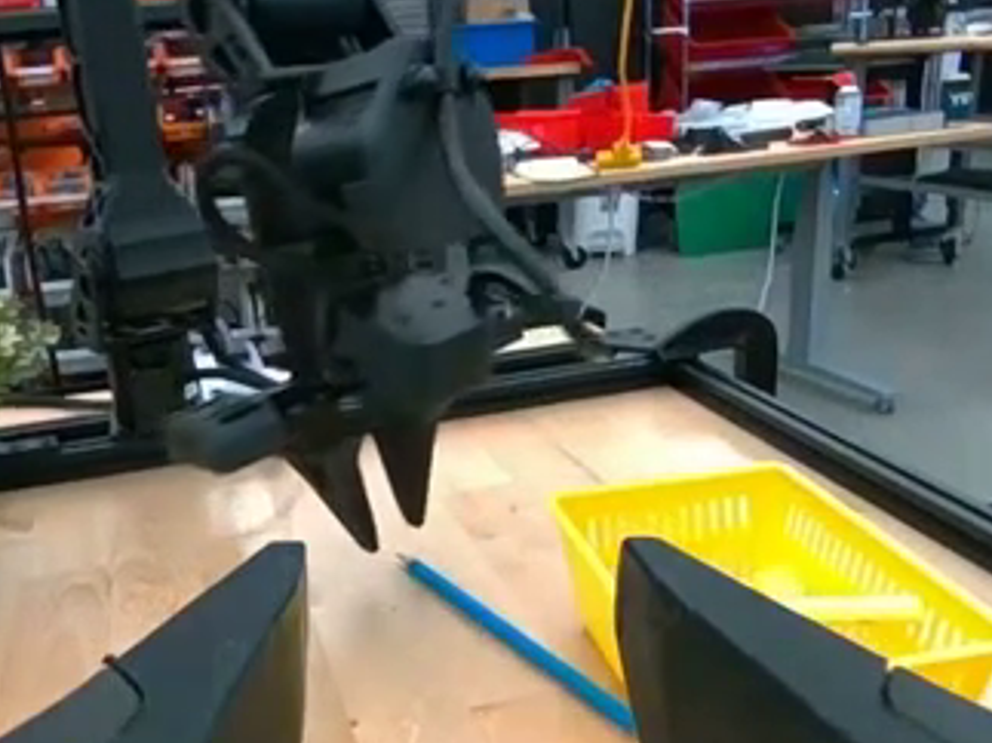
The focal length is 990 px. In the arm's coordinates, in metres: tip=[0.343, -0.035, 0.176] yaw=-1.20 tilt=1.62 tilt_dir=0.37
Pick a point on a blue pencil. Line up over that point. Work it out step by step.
Blue pencil: pixel (514, 640)
Spot straight below the gripper: below the image
Offset right in the image ~ 0.035 m
Offset up in the image ~ 0.278 m
Image right, in the arm's axes = (cos(yaw), sin(yaw)) = (cos(-1.20), sin(-1.20)) = (0.362, -0.932)
Image up, in the arm's axes = (-sin(yaw), cos(yaw)) = (0.932, 0.362)
Move = offset right * image right + offset up * image up = 0.035 * (0.362, -0.932) + 0.278 * (0.932, 0.362) = (0.272, 0.068) m
New position = tip + move = (0.343, -0.035) + (0.272, 0.068) = (0.615, 0.033) m
Length of the move = sqrt(0.272**2 + 0.068**2) = 0.280 m
Lined up before the move (within 0.02 m)? 0.280 >= 0.02, so no
